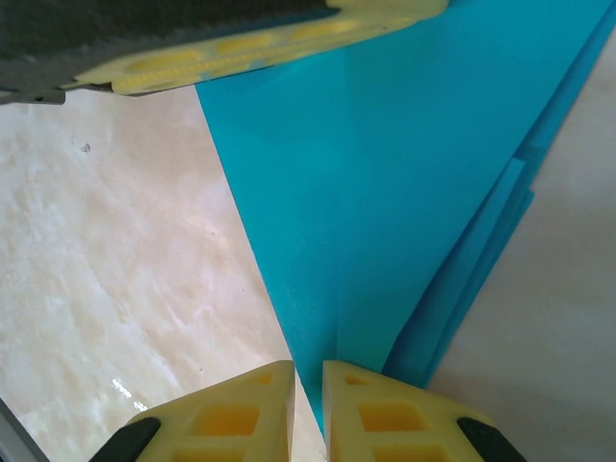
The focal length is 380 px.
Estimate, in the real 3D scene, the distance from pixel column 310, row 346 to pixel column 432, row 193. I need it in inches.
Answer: 2in or so.
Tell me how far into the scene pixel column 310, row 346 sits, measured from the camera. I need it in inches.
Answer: Estimated at 4in.
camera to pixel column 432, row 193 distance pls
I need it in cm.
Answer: Roughly 8cm from the viewpoint.
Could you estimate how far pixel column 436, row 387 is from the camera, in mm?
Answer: 84mm.
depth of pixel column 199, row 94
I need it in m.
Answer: The camera is 0.11m from pixel column 199, row 94.
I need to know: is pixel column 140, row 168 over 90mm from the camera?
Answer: Yes
